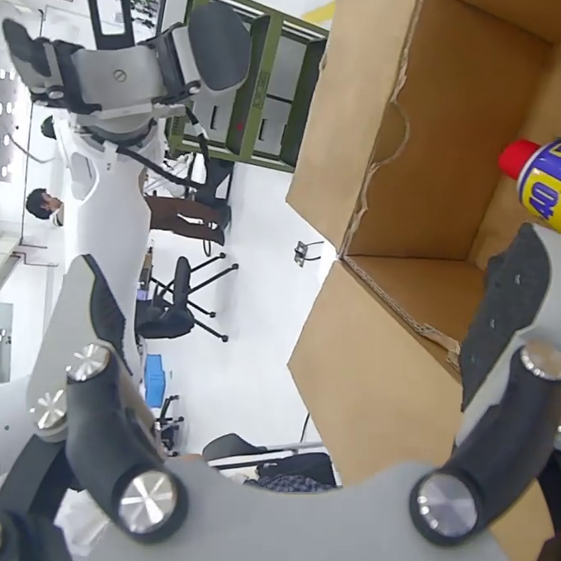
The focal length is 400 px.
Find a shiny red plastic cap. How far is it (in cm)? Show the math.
Position in the image: (513, 157)
Edges: (505, 172), (528, 140)
Size in the image = sqrt((528 - 505)**2 + (172 - 140)**2) = 39 px
Actual size ~ 3.1 cm
Depth = focal length * actual size / size in the image = 400 * 3.1 / 39 = 31.8 cm
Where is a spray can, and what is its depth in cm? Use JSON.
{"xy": [557, 176], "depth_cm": 27.2}
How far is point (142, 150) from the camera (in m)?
0.362
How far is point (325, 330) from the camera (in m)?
0.349
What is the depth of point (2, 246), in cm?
545.8
